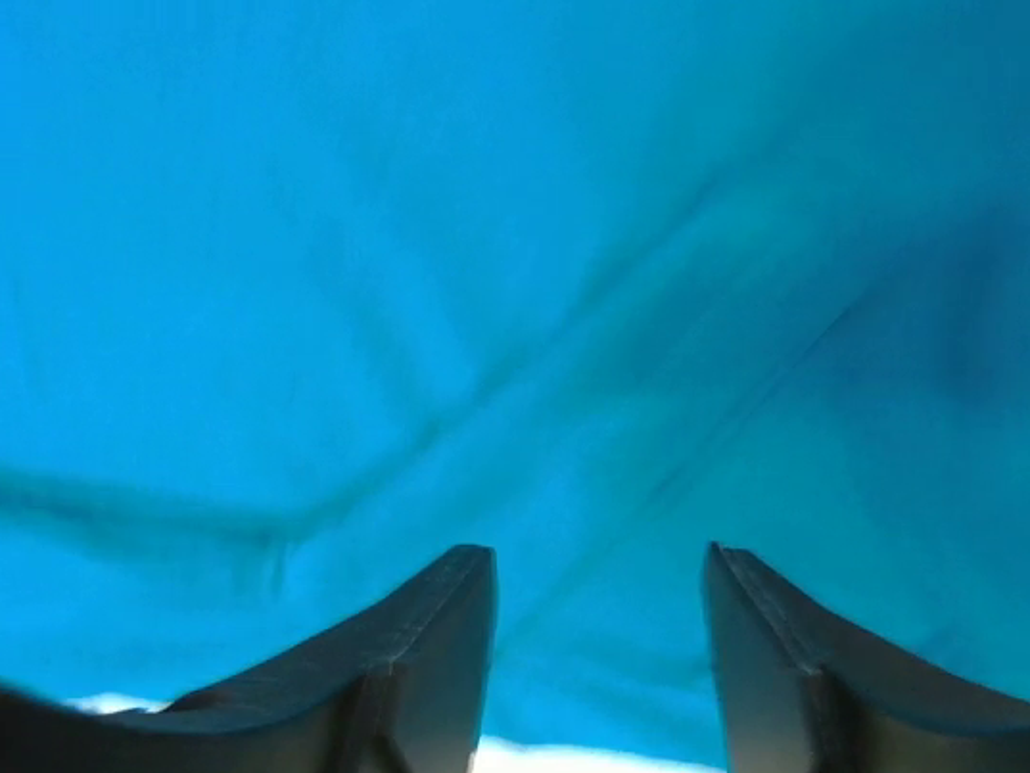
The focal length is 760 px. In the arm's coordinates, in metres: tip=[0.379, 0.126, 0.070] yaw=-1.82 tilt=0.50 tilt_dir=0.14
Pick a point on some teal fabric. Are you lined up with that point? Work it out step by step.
Teal fabric: pixel (593, 288)
Where the gripper would land: (635, 436)
Gap right in the picture: about -0.011 m
Gap up in the picture: about 0.039 m
Picture right, in the arm's axes = (cos(yaw), sin(yaw)) = (cos(-1.82), sin(-1.82)) = (-0.247, -0.969)
Picture up, in the arm's axes = (-sin(yaw), cos(yaw)) = (0.969, -0.247)
Move = gap right * picture right + gap up * picture up = -0.011 * (-0.247, -0.969) + 0.039 * (0.969, -0.247) = (0.041, 0.001) m
Target = tip + move = (0.379, 0.126) + (0.041, 0.001) = (0.420, 0.127) m
Distance to move = sqrt(0.041^2 + 0.001^2) = 0.041 m
Lined up (within 0.02 m)? 0.041 >= 0.02, so no
